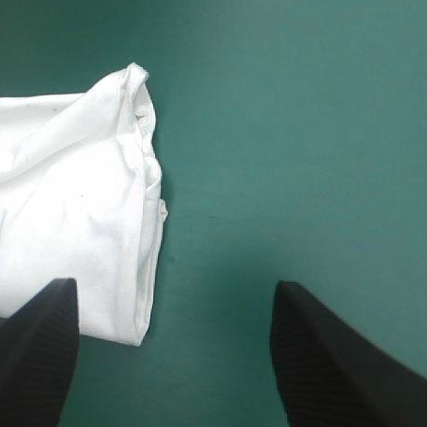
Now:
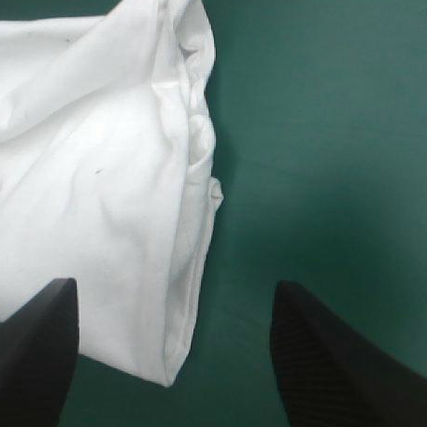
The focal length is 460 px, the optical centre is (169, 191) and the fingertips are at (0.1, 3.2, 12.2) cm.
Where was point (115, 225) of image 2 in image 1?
[99, 227]
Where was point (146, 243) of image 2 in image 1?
[121, 238]
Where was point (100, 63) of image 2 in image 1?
[80, 123]
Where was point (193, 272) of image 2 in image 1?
[150, 265]
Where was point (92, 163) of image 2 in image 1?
[78, 190]
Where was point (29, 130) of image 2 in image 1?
[24, 172]
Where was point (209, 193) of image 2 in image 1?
[159, 209]
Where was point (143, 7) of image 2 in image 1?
[110, 87]
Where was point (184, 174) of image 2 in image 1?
[144, 192]
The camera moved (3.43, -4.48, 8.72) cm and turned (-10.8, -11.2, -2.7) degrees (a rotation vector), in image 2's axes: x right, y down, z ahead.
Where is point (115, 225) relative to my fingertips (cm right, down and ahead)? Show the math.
Same point in image 1: (99, 227)
Lens distortion: small
Without the rotation = (99, 227) rotated by (10.8, 11.2, 2.7) degrees = (190, 139)
Shift in y = 139 − 225 = -86 px
Pixels from centre = 139 − 191 = -52 px
Depth = (focal length × move down − pixels from centre × move ahead) ÷ shift = (460 × (-4.48) − (-52) × 8.72) ÷ (-86) = (-2060.8 − (-453.44)) ÷ (-86) = -1607.36 ÷ (-86) = 18.7 cm
Right of the camera = (x − centre x) × depth ÷ focal length = (115 − 169) × 18.7 ÷ 460 = -2.2 cm
Down from the camera = (y − centre y) × depth ÷ focal length = (225 − 191) × 18.7 ÷ 460 = 1.4 cm
From the fingertips = (right, down, depth) − fingertips = (-2.2, 1.4, 18.7) − (0.1, 3.2, 12.2) = (-2.3, -1.8, 6.5) cm
Between the fingers? no
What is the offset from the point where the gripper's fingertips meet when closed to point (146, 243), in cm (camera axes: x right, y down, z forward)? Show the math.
Same point in image 1: (121, 238)
Lens distortion: small
Without the rotation = (121, 238) rotated by (10.8, 11.2, 2.7) degrees = (211, 151)
Shift in y = 151 − 243 = -92 px
Pixels from centre = 151 − 191 = -40 px
Depth = (focal length × move down − pixels from centre × move ahead) ÷ shift = (460 × (-4.48) − (-40) × 8.72) ÷ (-92) = (-2060.8 − (-348.8)) ÷ (-92) = -1712 ÷ (-92) = 18.6 cm
Right of the camera = (x − centre x) × depth ÷ focal length = (146 − 169) × 18.6 ÷ 460 = -0.9 cm
Down from the camera = (y − centre y) × depth ÷ focal length = (243 − 191) × 18.6 ÷ 460 = 2.1 cm
From the fingertips = (right, down, depth) − fingertips = (-0.9, 2.1, 18.6) − (0.1, 3.2, 12.2) = (-1.0, -1.1, 6.4) cm
Between the fingers? no
